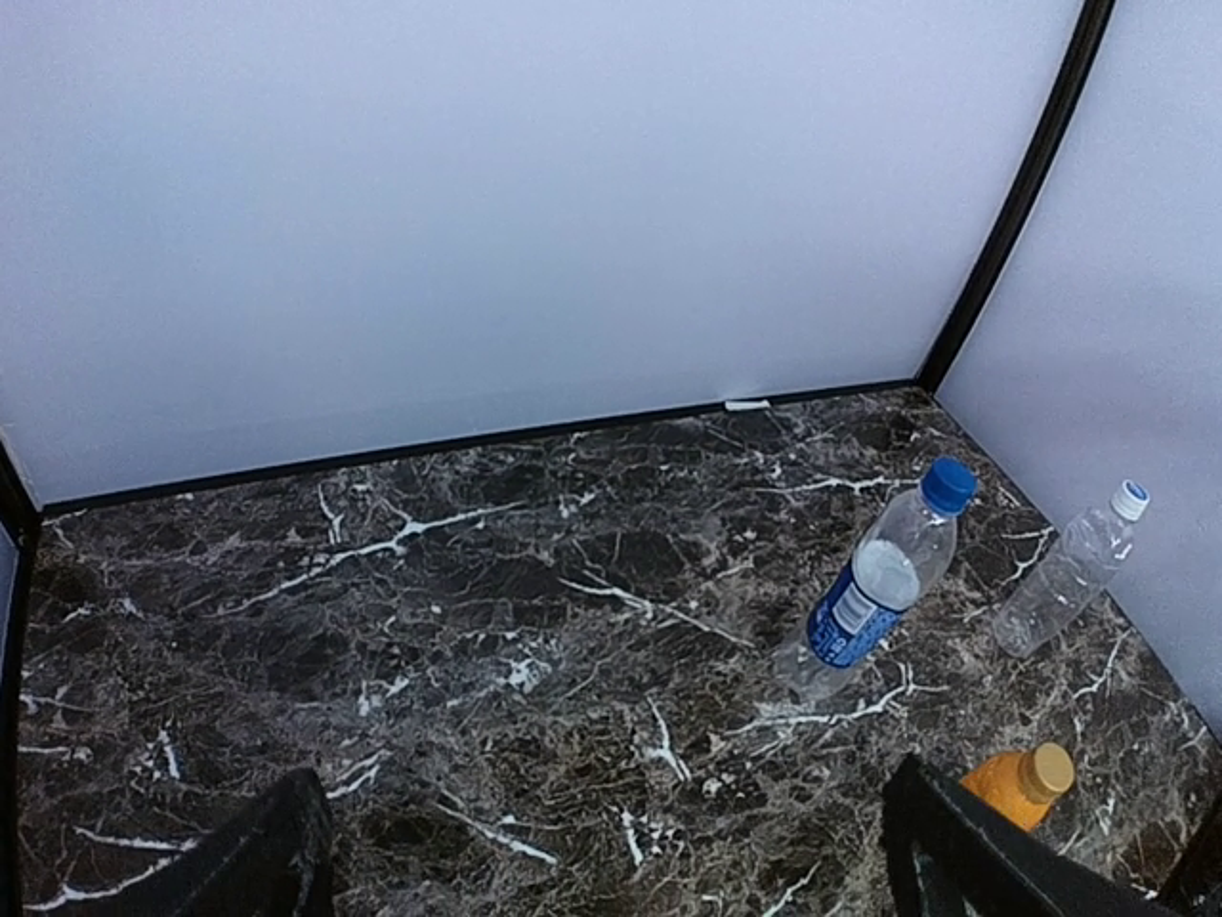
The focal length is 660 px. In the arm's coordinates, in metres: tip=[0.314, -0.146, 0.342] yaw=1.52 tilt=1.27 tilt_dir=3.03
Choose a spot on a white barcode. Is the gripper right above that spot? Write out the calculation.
White barcode: pixel (854, 610)
Spot straight below the gripper: below the picture
Error right in the picture ≈ 0.208 m
Error up in the picture ≈ 0.203 m
Picture right, in the arm's axes = (cos(yaw), sin(yaw)) = (cos(1.52), sin(1.52)) = (0.051, 0.999)
Picture up, in the arm's axes = (-sin(yaw), cos(yaw)) = (-0.999, 0.051)
Move = error right * picture right + error up * picture up = 0.208 * (0.051, 0.999) + 0.203 * (-0.999, 0.051) = (-0.192, 0.218) m
Target = tip + move = (0.314, -0.146) + (-0.192, 0.218) = (0.122, 0.072) m
Distance to move = sqrt((-0.192)^2 + 0.218^2) = 0.290 m
Lined up (within 0.02 m)? 0.290 >= 0.02, so no
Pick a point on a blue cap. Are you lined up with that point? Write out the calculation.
Blue cap: pixel (948, 486)
Spot straight below the gripper: below the picture
Error right in the picture ≈ 0.219 m
Error up in the picture ≈ 0.209 m
Picture right, in the arm's axes = (cos(yaw), sin(yaw)) = (cos(1.52), sin(1.52)) = (0.051, 0.999)
Picture up, in the arm's axes = (-sin(yaw), cos(yaw)) = (-0.999, 0.051)
Move = error right * picture right + error up * picture up = 0.219 * (0.051, 0.999) + 0.209 * (-0.999, 0.051) = (-0.198, 0.229) m
Target = tip + move = (0.314, -0.146) + (-0.198, 0.229) = (0.116, 0.083) m
Distance to move = sqrt((-0.198)^2 + 0.229^2) = 0.303 m
Lined up (within 0.02 m)? 0.303 >= 0.02, so no
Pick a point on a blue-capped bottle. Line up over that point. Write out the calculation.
Blue-capped bottle: pixel (902, 554)
Spot straight below the gripper: below the picture
Error right in the picture ≈ 0.211 m
Error up in the picture ≈ 0.201 m
Picture right, in the arm's axes = (cos(yaw), sin(yaw)) = (cos(1.52), sin(1.52)) = (0.051, 0.999)
Picture up, in the arm's axes = (-sin(yaw), cos(yaw)) = (-0.999, 0.051)
Move = error right * picture right + error up * picture up = 0.211 * (0.051, 0.999) + 0.201 * (-0.999, 0.051) = (-0.190, 0.221) m
Target = tip + move = (0.314, -0.146) + (-0.190, 0.221) = (0.124, 0.075) m
Distance to move = sqrt((-0.190)^2 + 0.221^2) = 0.291 m
Lined up to begin with (within 0.02 m)? 0.291 >= 0.02, so no
